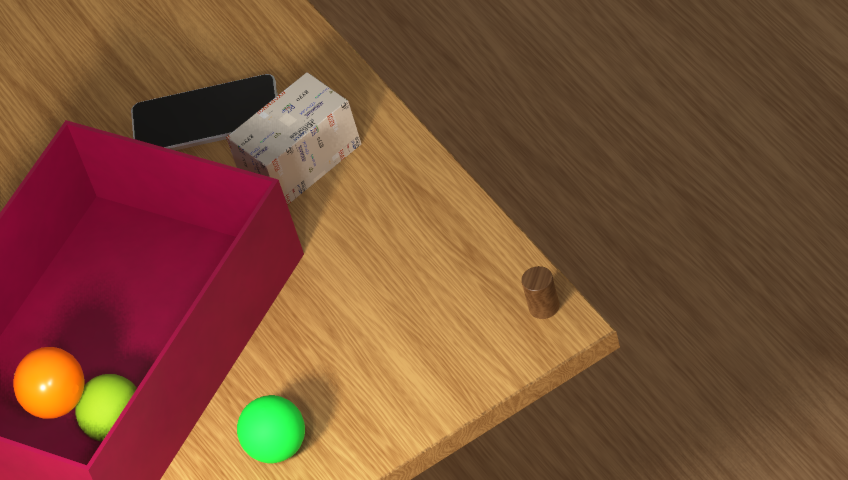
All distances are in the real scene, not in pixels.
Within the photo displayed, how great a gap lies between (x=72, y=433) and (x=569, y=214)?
112.9 cm

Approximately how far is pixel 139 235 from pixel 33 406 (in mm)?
304

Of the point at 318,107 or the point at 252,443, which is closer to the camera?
the point at 252,443

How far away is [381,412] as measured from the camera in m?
3.205

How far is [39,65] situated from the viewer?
11.833 ft

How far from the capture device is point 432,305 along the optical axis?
10.760 feet

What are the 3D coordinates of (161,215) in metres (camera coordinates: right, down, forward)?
(-0.277, -0.026, 3.424)

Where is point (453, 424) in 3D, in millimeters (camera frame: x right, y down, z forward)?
(29, 181, 3179)

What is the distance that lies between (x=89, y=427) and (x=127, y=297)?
203mm

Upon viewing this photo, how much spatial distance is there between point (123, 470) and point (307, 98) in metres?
0.486

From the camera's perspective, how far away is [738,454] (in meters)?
3.929

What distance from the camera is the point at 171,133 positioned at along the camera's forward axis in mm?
3490

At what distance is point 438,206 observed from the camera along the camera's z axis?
11.033 feet

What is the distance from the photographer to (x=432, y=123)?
437.0cm

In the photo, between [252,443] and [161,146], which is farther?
[161,146]

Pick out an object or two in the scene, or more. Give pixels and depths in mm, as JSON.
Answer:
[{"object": "cylinder", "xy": [540, 292], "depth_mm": 3209}, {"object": "phone", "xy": [201, 112], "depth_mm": 3502}]

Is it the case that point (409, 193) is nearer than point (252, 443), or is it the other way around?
point (252, 443)

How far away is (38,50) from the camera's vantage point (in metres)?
3.622
